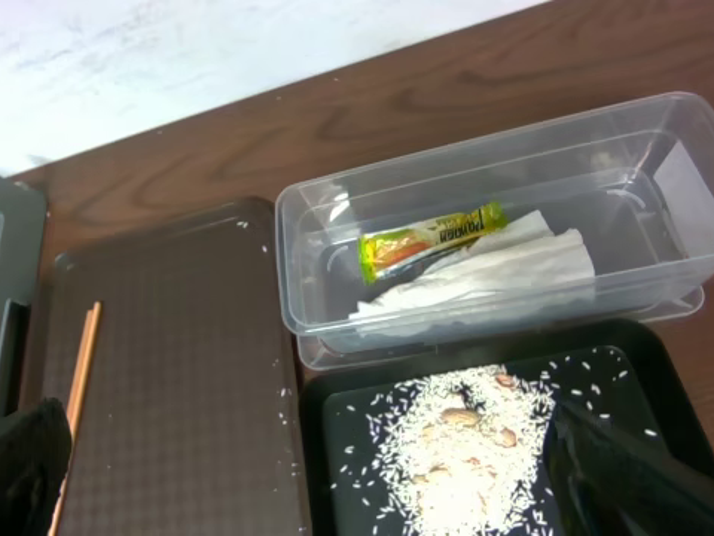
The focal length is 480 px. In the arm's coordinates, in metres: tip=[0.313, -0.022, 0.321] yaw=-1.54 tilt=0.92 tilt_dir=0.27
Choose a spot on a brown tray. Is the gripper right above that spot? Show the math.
Brown tray: at (188, 468)
Spot straight below the gripper: (428, 488)
Gap right in the image: about -0.210 m
Gap up in the image: about 0.017 m
Image right, in the arm's axes = (cos(yaw), sin(yaw)) = (cos(-1.54), sin(-1.54)) = (0.031, -1.000)
Image up, in the arm's axes = (-sin(yaw), cos(yaw)) = (1.000, 0.031)
Move = gap right * image right + gap up * image up = -0.210 * (0.031, -1.000) + 0.017 * (1.000, 0.031) = (0.010, 0.211) m
New position = tip + move = (0.313, -0.022) + (0.010, 0.211) = (0.323, 0.189) m
Distance to move = sqrt(0.010^2 + 0.211^2) = 0.211 m
Lined up (within 0.02 m)? 0.211 >= 0.02, so no
